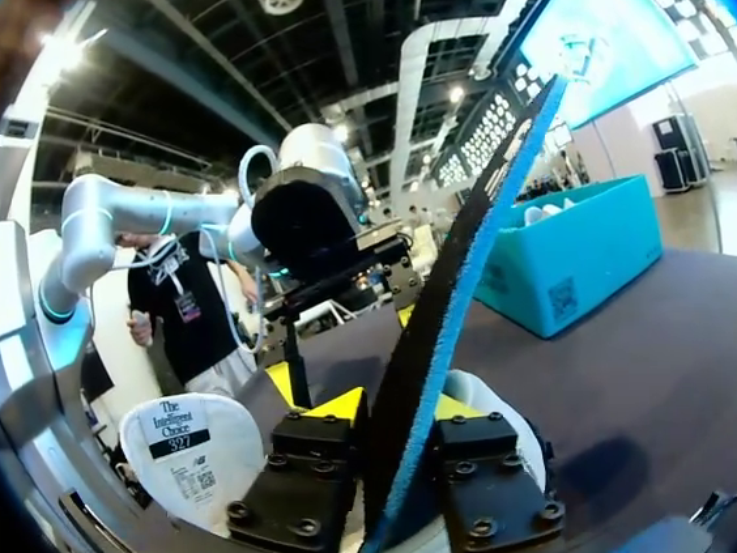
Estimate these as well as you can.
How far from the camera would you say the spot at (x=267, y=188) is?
approximately 7.2 in
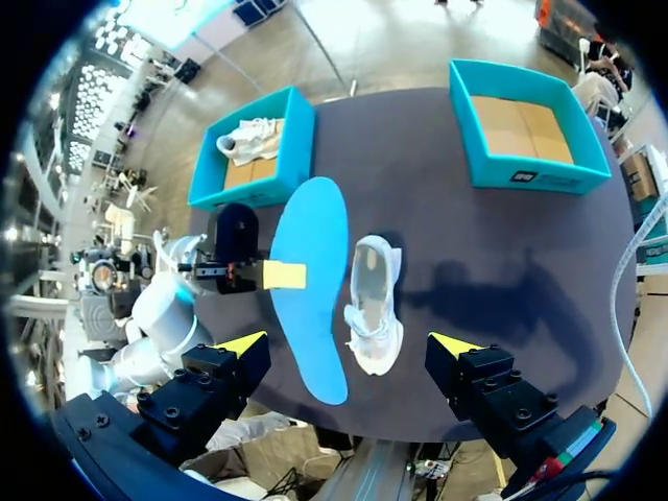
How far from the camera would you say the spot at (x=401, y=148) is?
approximately 19.1 in
